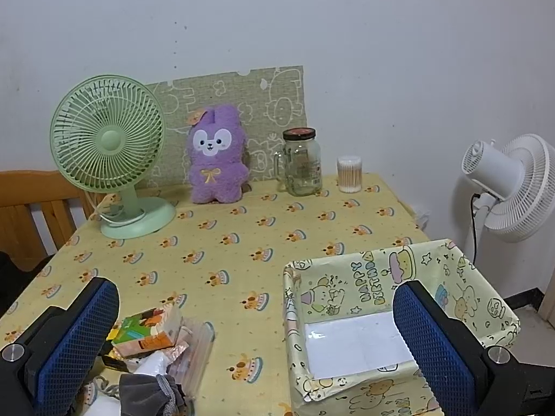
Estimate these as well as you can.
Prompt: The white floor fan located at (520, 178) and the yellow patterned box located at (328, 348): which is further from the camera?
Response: The white floor fan

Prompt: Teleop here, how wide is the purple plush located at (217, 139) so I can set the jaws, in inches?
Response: 4.8 inches

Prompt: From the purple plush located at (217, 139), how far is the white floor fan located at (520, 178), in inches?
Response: 29.5 inches

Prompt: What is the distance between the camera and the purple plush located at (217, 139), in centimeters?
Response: 73.8 centimeters

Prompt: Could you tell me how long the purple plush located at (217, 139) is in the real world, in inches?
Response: 8.9 inches

